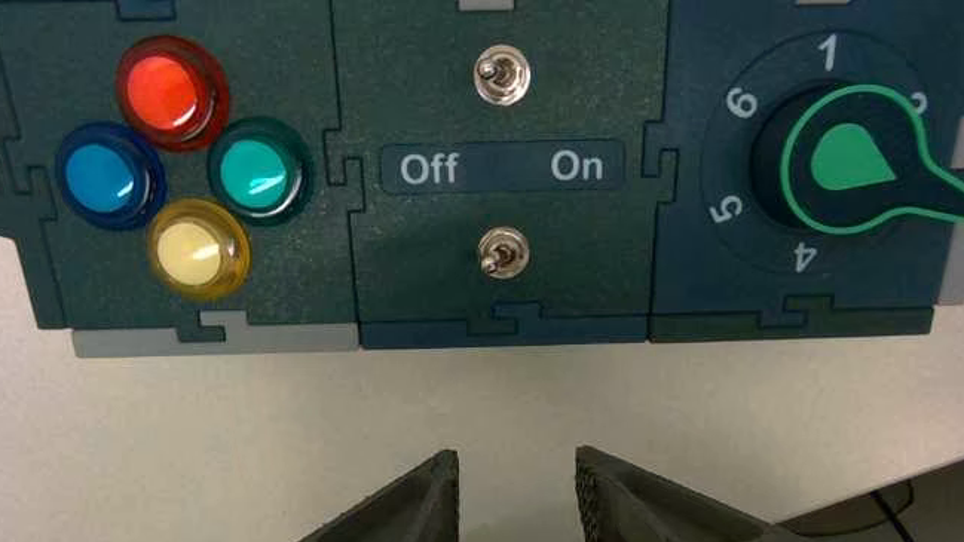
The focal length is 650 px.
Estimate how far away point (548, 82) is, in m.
0.194
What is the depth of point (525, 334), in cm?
22.1
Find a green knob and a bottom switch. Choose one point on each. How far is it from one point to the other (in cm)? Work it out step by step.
Green knob: pixel (859, 164), depth ≈ 18.2 cm
Bottom switch: pixel (501, 251), depth ≈ 20.9 cm
Gap across the image ≈ 10.3 cm
Depth gap = 20.9 - 18.2 = 2.7 cm
Total distance = √(gap across the image² + depth gap²) = √(10.3² + 2.7²) = 10.6 cm
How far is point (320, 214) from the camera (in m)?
0.206
